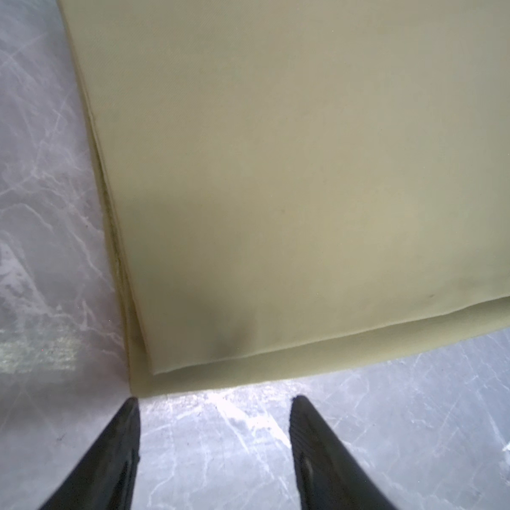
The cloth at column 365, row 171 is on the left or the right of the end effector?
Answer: right
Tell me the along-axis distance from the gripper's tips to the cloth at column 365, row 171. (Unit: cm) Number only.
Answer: 8.2
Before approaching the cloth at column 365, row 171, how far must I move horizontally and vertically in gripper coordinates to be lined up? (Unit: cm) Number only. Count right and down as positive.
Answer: (7.5, -5.7)
